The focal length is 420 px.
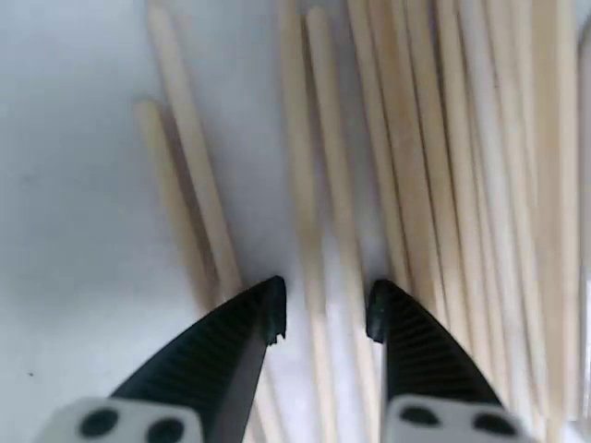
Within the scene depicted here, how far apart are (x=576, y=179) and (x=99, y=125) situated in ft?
0.463

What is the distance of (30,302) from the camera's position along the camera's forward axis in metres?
0.125

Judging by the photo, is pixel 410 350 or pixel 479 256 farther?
pixel 479 256

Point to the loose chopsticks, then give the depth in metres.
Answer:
[434,137], 0.128 metres

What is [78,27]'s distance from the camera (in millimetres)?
106

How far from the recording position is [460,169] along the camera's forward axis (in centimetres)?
13.1

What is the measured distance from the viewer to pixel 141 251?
4.94 inches

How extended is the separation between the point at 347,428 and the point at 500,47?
14.0 cm

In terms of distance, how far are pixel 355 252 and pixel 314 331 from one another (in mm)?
31

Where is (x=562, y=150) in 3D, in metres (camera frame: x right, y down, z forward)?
(0.079, -0.022, 0.127)

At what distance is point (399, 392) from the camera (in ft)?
0.276

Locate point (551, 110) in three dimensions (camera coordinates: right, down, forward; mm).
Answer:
(74, -33, 125)

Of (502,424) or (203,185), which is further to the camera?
(203,185)

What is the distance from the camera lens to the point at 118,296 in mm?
129

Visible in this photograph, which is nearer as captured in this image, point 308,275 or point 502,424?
point 502,424

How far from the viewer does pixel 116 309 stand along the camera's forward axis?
5.11 inches

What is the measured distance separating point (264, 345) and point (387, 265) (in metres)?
0.051

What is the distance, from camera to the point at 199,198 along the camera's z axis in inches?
4.78
